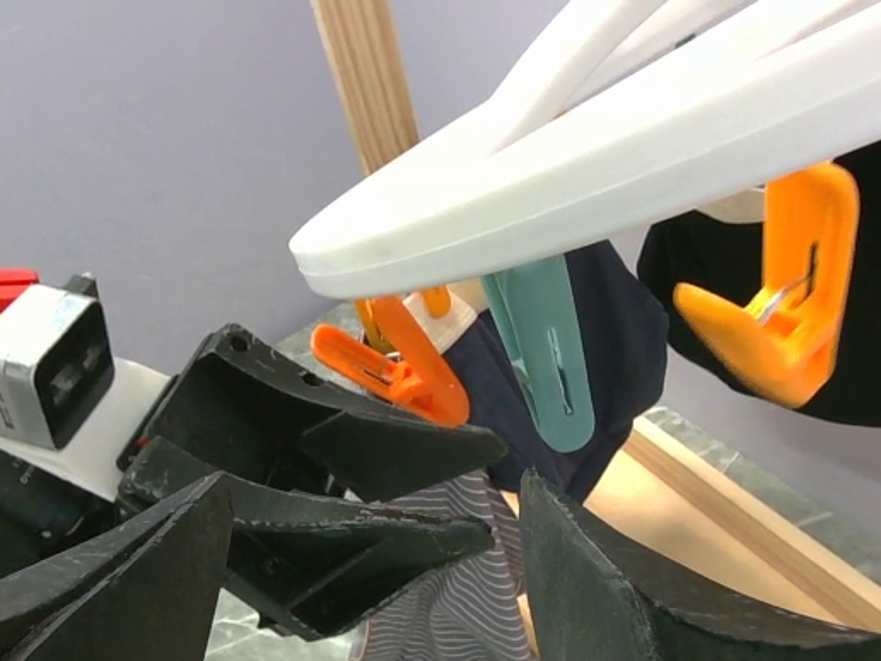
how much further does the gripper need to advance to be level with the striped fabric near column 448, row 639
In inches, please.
I'd say 3 inches.
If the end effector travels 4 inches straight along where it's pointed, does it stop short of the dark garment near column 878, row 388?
Yes
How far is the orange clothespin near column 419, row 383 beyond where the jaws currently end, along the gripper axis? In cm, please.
Estimated 13 centimeters.
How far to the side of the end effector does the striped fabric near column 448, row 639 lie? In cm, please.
Close to 4 centimeters to the right.
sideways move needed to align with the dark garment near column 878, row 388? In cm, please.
Something like 31 centimeters to the right.
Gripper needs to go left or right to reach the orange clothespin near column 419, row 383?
Looks like right.
